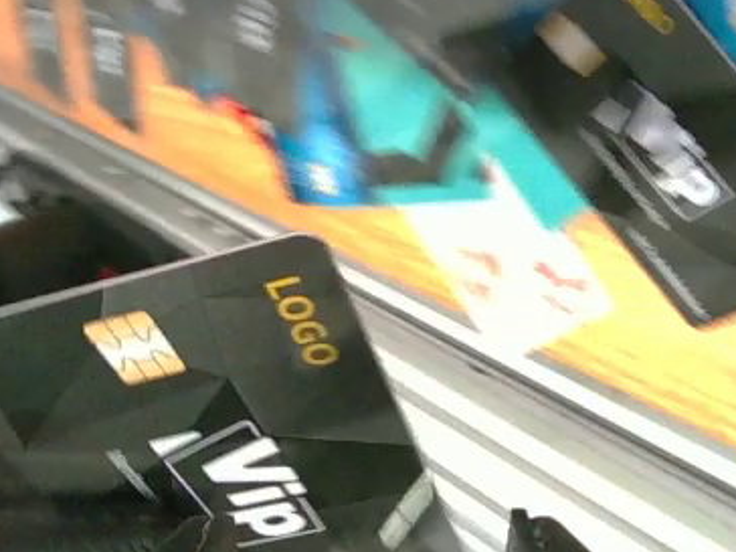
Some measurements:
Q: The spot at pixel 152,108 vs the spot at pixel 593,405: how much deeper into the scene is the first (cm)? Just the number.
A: 13.0
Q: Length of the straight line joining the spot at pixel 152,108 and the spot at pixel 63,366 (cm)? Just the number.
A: 29.9
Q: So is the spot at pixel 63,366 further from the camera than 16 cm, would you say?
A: No
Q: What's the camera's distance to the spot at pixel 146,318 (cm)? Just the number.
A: 8.9
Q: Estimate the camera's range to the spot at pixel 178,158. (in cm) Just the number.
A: 37.5
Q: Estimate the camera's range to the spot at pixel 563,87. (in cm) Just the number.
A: 19.3
